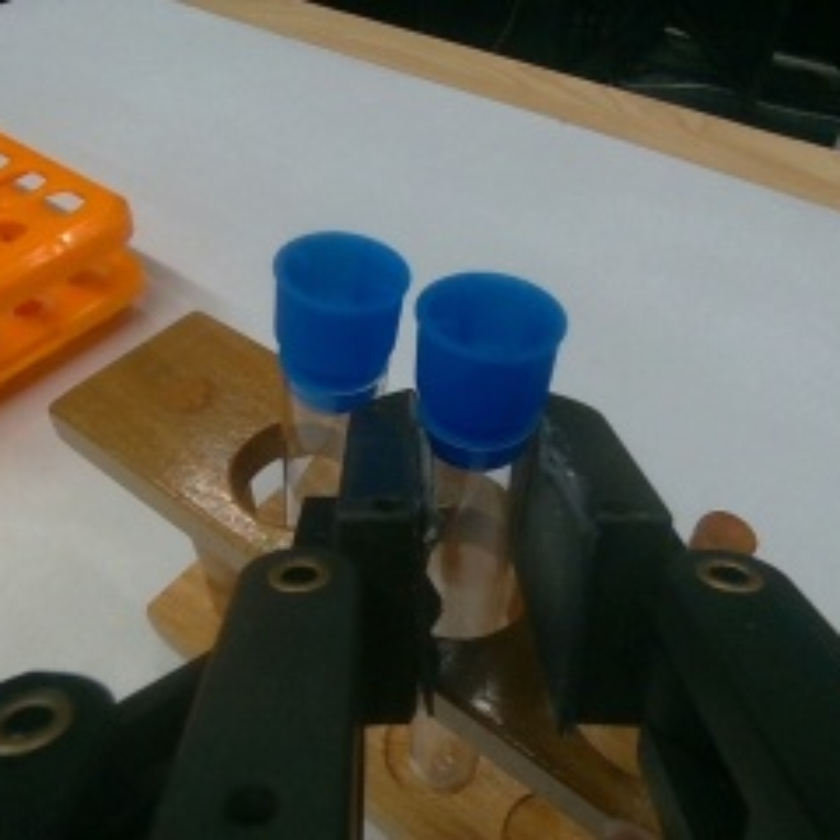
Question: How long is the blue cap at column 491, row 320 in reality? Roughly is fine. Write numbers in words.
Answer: twenty millimetres

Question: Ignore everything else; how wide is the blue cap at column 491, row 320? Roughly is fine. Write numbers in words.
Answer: thirteen millimetres

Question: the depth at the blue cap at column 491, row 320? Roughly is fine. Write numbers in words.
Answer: seventy-eight millimetres

